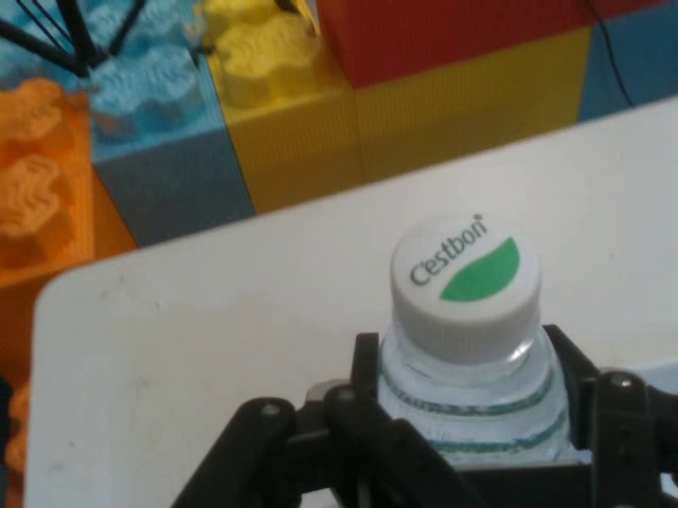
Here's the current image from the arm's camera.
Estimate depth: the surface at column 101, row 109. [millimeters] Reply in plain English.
Close to 706 millimeters.
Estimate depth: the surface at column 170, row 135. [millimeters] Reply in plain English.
Close to 711 millimeters.
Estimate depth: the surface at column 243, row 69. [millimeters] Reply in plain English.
Close to 714 millimeters.
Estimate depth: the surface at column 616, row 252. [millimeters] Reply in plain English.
Close to 417 millimeters.
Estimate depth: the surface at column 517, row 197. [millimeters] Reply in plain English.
Close to 459 millimeters.
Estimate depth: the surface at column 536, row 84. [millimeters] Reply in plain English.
Close to 782 millimeters.
